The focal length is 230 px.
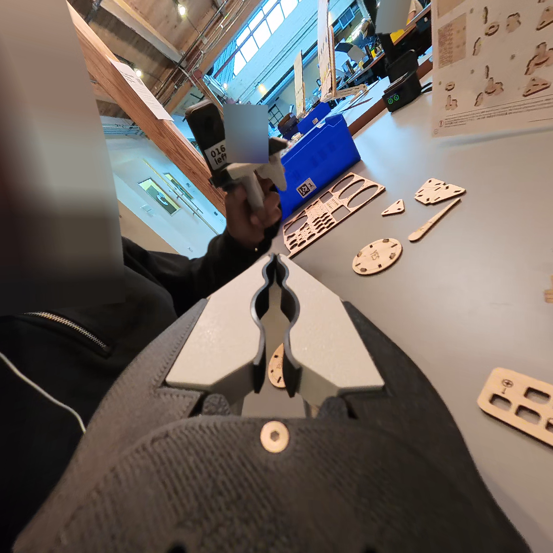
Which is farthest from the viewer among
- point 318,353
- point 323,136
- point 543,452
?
point 323,136

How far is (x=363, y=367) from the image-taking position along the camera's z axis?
0.07m

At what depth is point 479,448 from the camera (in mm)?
106

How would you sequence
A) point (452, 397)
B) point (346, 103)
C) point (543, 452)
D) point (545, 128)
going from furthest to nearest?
point (346, 103) → point (545, 128) → point (452, 397) → point (543, 452)

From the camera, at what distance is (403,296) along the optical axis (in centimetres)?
19.3

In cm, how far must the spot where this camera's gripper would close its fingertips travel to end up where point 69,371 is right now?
24.9

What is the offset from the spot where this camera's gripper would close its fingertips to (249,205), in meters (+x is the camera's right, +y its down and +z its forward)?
(-0.037, -0.085, 0.172)

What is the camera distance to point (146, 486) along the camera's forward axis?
43 mm

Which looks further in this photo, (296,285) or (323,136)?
(323,136)

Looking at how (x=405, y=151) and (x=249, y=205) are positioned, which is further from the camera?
(x=405, y=151)

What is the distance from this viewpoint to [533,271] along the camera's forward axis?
142 mm

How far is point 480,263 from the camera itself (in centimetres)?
16.8

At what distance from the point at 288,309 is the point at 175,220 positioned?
508.9 cm

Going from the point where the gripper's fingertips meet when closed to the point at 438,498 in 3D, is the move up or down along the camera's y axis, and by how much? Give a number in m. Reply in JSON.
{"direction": "down", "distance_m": 0.054}

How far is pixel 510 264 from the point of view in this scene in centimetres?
15.4

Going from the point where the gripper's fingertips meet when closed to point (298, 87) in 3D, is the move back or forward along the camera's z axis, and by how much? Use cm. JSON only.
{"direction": "forward", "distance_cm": 200.9}

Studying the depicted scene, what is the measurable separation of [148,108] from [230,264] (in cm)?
190.8

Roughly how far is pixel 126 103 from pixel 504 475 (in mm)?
2364

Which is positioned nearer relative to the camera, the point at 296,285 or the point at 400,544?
the point at 400,544

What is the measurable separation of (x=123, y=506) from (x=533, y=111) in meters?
0.38

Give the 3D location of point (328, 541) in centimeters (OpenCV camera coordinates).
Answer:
(0.8, 4.3, 3.7)

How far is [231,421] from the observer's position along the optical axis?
5.3 cm

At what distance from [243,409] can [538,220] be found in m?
0.28

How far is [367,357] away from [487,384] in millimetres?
97

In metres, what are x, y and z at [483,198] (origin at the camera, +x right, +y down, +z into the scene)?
(0.186, -0.070, 0.209)

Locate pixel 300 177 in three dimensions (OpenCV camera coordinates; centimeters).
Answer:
(5.6, -22.8, 53.6)

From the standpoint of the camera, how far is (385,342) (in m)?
0.08
